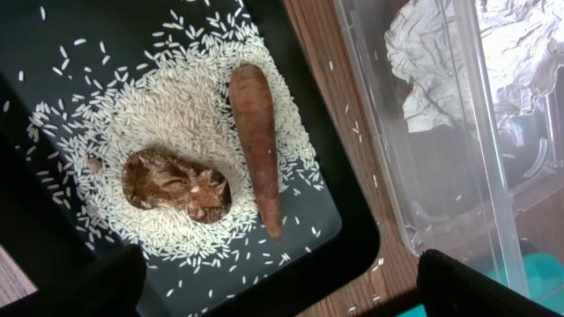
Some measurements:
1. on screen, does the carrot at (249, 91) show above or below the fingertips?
In the 2D image, the carrot at (249, 91) is above the fingertips.
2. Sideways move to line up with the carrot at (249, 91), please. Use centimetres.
It comes to 1.9 cm left.
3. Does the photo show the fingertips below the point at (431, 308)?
No.
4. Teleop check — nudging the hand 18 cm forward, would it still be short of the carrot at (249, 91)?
no
